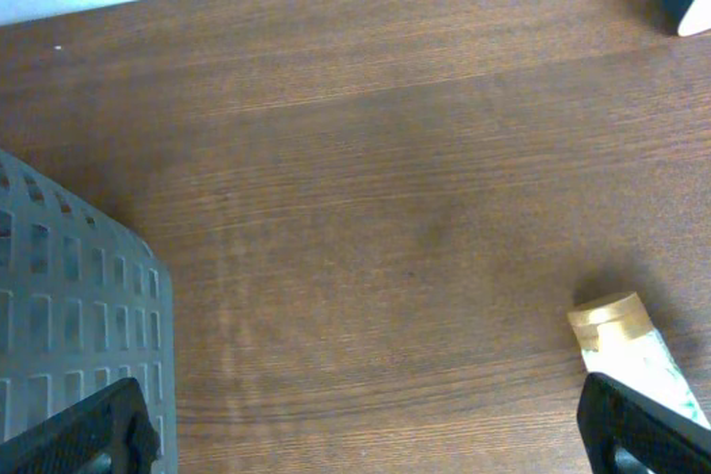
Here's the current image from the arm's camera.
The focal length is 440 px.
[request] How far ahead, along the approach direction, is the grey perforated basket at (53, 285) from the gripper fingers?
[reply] 11.5 centimetres from the fingertips.
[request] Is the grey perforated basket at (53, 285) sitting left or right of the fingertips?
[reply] It's left for the grey perforated basket at (53, 285).
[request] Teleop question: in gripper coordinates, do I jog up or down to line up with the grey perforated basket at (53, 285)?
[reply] It's down in the gripper's frame.
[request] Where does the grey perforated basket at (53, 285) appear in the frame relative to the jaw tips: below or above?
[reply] The grey perforated basket at (53, 285) appears above the jaw tips in the frame.
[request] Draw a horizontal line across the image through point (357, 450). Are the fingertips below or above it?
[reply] In the image, the fingertips are above point (357, 450).
